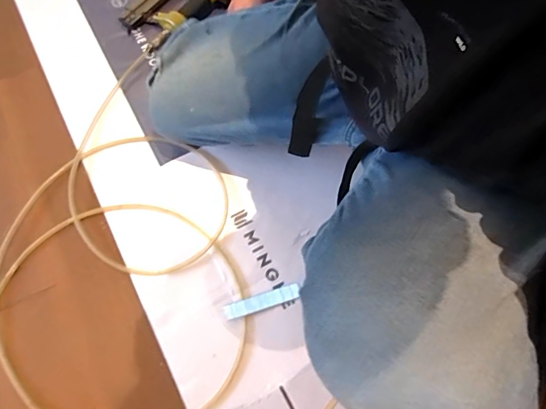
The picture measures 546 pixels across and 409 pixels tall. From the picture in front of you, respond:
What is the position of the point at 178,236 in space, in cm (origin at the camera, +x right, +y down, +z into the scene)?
(-16.2, 5.4, 68.9)

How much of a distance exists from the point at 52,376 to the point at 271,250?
38.1 centimetres

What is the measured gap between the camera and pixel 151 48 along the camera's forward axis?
82.7cm

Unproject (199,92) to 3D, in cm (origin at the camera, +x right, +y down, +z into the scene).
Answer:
(-10.9, -16.6, 59.0)

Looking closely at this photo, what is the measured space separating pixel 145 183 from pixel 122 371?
31.4 centimetres

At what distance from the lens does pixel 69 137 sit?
792 mm

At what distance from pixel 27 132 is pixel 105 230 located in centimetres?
25.6

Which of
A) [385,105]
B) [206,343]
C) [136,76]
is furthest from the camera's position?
[136,76]

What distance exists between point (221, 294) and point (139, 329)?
0.139 m

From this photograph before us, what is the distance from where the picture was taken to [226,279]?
672mm

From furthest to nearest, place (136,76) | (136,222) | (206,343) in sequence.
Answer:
(136,76) → (136,222) → (206,343)

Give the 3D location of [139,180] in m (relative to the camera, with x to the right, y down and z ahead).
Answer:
(-0.247, -0.044, 0.736)

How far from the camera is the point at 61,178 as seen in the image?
0.723 m

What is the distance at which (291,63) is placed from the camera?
0.550 m

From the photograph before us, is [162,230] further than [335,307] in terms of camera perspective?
Yes

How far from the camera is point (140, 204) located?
0.710 metres

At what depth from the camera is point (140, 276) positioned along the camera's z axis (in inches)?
25.95

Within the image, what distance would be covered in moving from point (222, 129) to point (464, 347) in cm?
47.9

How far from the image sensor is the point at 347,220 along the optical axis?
28.2cm

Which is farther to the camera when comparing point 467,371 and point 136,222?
point 136,222

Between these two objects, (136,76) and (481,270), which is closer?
(481,270)

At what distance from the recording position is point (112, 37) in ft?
2.827

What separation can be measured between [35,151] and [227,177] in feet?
1.238
